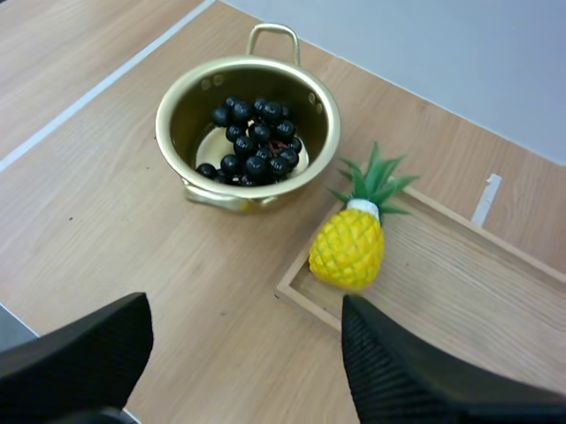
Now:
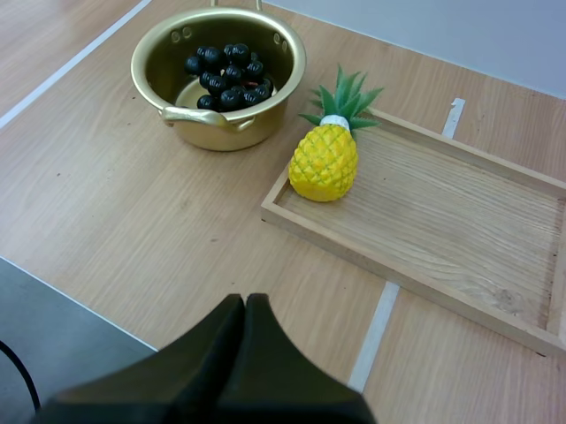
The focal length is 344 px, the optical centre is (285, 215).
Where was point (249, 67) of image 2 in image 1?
[280, 127]
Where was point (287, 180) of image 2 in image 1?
[307, 262]
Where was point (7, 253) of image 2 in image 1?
[11, 304]
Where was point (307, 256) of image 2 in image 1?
[317, 343]
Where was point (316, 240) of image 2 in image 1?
[329, 329]
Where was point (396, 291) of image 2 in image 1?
hidden
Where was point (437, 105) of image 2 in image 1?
[471, 180]
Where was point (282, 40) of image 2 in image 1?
[317, 101]
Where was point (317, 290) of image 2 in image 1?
[325, 383]
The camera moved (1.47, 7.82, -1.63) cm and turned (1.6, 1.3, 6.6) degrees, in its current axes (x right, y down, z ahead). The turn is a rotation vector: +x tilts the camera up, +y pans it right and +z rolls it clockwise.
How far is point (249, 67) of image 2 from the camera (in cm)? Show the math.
Same point in image 1: (280, 127)
Lens distortion: small
Corrected for the turn = (280, 127) rotated by (-1.6, -1.3, -6.6) degrees = (263, 139)
Shift in y = 139 - 67 = 72 px
Pixels from centre = 139 - 215 = -76 px
Depth = (focal length * move down - pixels from centre * move ahead) / shift = (344 * 7.82 - (-76) * (-1.63)) / 72 = (2690.08 - 123.88) / 72 = 2566.2 / 72 = 35.6 cm
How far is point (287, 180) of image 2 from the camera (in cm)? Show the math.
Same point in image 1: (307, 262)
Lens distortion: small
Corrected for the turn = (307, 262) rotated by (-1.6, -1.3, -6.6) degrees = (305, 269)
Shift in y = 269 - 180 = 89 px
Pixels from centre = 269 - 215 = 54 px
Depth = (focal length * move down - pixels from centre * move ahead) / shift = (344 * 7.82 - 54 * (-1.63)) / 89 = (2690.08 - (-88.02)) / 89 = 2778.1 / 89 = 31.2 cm
